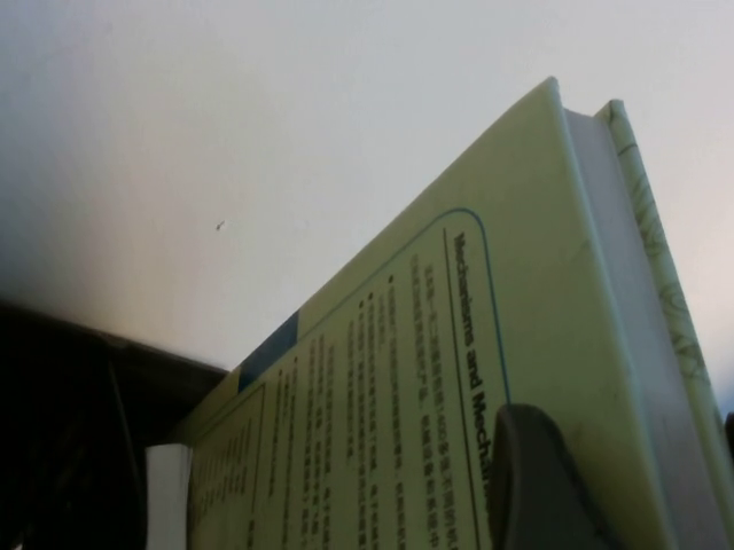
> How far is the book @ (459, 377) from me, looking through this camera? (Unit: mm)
138mm from the camera.
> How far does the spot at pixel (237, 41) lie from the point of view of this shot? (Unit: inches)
10.3in.
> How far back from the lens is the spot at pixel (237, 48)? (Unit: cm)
About 26.4cm from the camera.
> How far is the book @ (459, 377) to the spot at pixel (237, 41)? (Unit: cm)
It's about 17.8cm.
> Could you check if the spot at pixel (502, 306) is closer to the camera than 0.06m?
No
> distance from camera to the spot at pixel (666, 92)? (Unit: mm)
350mm, roughly.
